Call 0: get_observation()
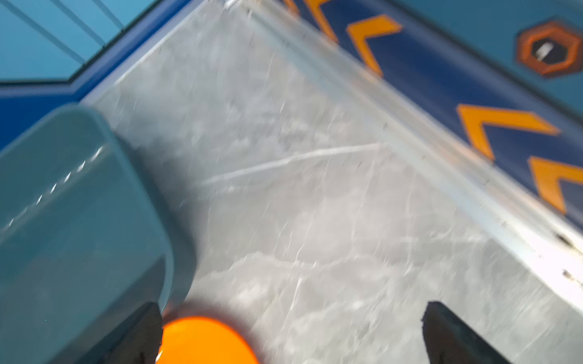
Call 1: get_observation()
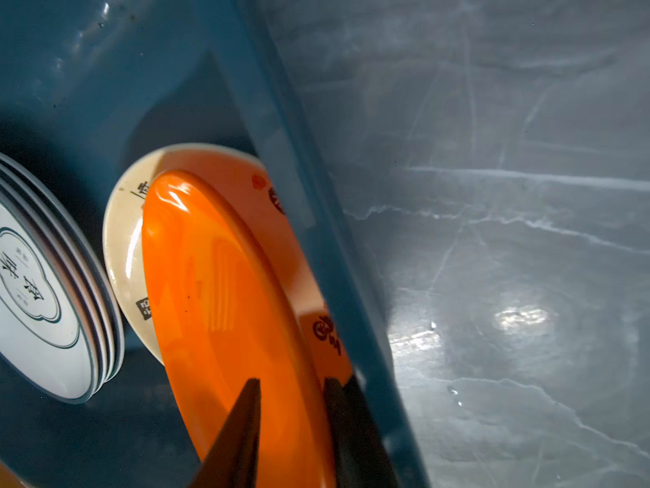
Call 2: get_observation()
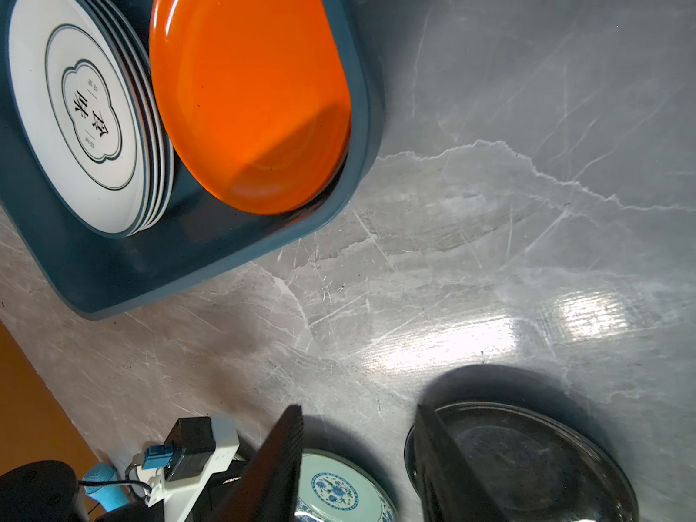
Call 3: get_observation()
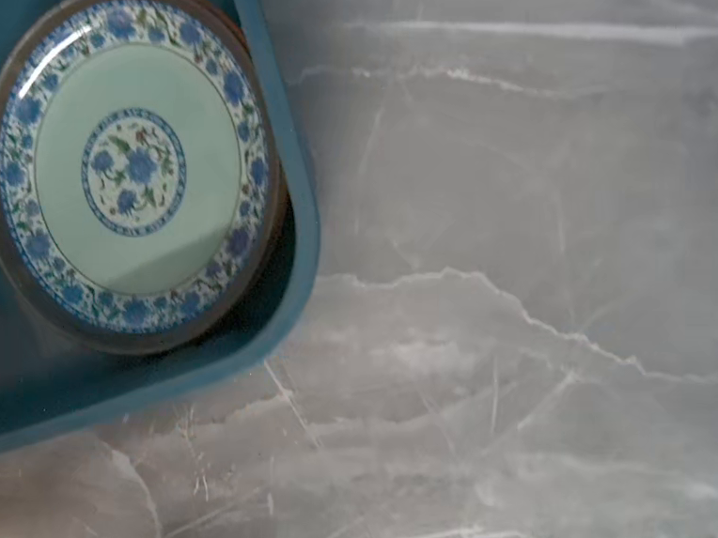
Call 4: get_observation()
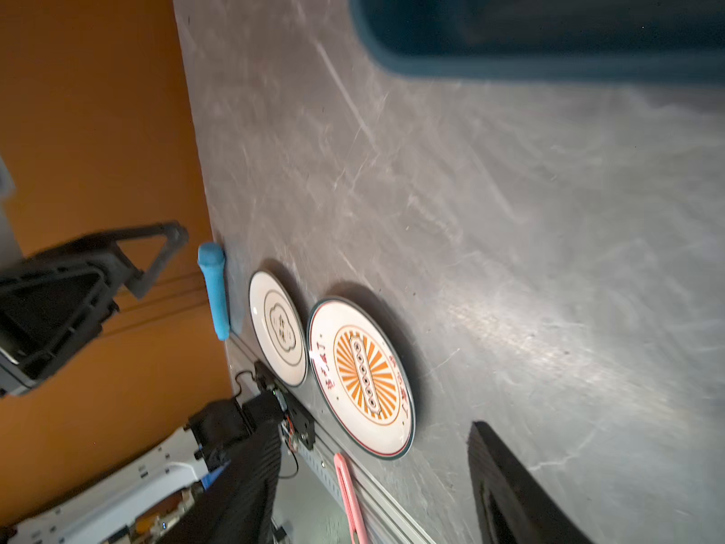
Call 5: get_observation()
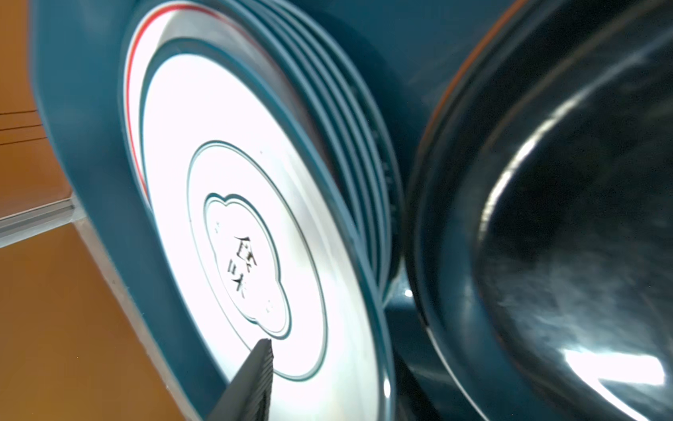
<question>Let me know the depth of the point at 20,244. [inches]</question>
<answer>It's roughly 20.4in from the lens.</answer>
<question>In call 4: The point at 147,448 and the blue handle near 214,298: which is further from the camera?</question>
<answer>The point at 147,448 is the farther one.</answer>
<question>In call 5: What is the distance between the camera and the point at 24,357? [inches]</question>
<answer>Its depth is about 19.5in.</answer>
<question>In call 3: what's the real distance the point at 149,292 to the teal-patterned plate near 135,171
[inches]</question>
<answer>approx 2.1in</answer>
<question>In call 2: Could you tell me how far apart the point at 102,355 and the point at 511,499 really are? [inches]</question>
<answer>approx 22.5in</answer>
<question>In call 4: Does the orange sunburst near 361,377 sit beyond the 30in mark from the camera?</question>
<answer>no</answer>
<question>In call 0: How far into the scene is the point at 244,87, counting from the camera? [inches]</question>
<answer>13.5in.</answer>
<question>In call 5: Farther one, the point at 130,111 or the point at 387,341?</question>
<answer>Looks like the point at 130,111.</answer>
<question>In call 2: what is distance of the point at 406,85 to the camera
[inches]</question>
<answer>Roughly 6.7in.</answer>
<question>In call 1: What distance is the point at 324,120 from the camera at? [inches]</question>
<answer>Close to 4.6in.</answer>
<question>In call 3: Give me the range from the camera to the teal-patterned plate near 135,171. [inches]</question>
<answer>That's 11.0in.</answer>
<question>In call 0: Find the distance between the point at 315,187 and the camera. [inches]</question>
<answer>Looks like 11.7in.</answer>
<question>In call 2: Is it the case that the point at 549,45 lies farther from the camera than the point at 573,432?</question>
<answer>no</answer>
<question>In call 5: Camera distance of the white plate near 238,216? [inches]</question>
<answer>Roughly 5.0in.</answer>
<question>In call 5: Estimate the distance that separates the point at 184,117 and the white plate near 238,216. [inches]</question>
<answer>Somewhere around 2.0in.</answer>
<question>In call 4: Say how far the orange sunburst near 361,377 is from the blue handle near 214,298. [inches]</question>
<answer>The distance is about 17.1in.</answer>
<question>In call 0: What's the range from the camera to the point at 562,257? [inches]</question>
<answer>Depth: 10.1in.</answer>
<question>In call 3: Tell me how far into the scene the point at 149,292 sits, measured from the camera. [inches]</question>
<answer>11.1in.</answer>
